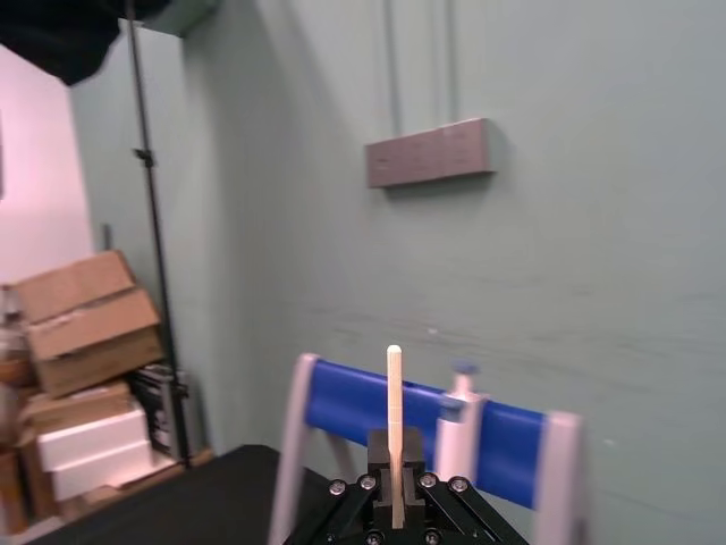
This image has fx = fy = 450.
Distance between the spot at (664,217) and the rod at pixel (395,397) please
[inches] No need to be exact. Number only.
24
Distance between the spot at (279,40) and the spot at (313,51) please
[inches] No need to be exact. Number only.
5
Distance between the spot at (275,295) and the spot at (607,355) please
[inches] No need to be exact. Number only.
33
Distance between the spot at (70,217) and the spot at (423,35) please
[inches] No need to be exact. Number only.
86
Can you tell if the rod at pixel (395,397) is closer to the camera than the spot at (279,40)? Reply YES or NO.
YES
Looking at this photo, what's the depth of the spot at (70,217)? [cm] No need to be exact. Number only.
227
